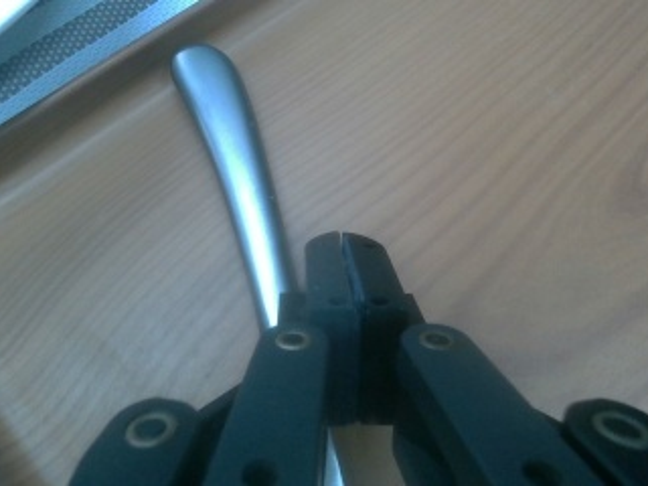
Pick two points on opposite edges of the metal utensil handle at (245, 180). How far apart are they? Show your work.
True span ≈ 1.3 cm
Edge pixels: (222, 189), (268, 173)
Span in pixels = sqrt((268 - 222)^2 + (189 - 173)^2) = 49 px
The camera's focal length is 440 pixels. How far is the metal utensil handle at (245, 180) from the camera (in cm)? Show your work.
Depth = focal length * true span / span in pixels = 440 * 1.3 / 49 = 11.7 cm
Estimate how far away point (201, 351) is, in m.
0.11
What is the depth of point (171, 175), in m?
0.12
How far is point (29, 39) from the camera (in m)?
0.14
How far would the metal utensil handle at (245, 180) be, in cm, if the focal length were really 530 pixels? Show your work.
Depth = focal length * true span / span in pixels = 530 * 1.3 / 49 = 14.1 cm
